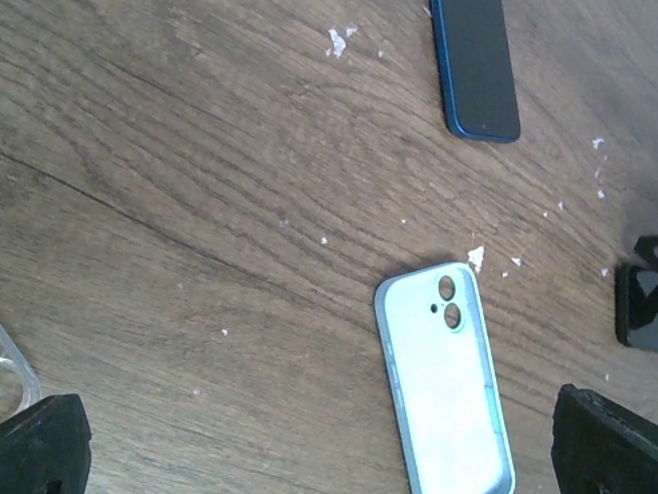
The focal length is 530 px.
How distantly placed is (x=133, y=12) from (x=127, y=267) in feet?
0.381

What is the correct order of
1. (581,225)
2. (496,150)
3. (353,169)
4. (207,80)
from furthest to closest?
(581,225)
(496,150)
(353,169)
(207,80)

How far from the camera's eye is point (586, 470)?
8.5 centimetres

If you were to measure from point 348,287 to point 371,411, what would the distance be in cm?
6.9

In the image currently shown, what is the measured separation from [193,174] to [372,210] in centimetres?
10.8

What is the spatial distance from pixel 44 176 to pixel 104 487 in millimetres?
128

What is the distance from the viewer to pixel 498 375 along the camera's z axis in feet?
1.155

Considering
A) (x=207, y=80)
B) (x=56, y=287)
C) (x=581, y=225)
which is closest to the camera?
(x=56, y=287)

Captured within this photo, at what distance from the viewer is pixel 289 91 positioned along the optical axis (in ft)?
0.911

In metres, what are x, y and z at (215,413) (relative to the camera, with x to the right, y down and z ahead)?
(-0.052, 0.076, 0.239)

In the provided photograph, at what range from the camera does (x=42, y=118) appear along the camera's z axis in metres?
0.208

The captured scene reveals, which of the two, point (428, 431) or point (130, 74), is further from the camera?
point (428, 431)

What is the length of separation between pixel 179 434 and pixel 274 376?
52 mm

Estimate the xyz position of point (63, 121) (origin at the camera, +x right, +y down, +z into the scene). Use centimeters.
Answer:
(-11.0, -5.2, 21.3)

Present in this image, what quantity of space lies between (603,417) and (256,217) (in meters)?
0.200

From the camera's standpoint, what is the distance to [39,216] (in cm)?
20.4

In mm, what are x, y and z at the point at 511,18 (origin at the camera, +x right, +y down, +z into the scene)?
(141, -177, 401)

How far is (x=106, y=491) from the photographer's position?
21.0 cm

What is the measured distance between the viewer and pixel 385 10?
1.065 ft

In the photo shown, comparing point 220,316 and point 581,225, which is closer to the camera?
point 220,316

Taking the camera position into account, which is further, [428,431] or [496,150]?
[496,150]

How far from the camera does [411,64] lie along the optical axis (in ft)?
1.091

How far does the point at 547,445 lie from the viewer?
37.5 cm
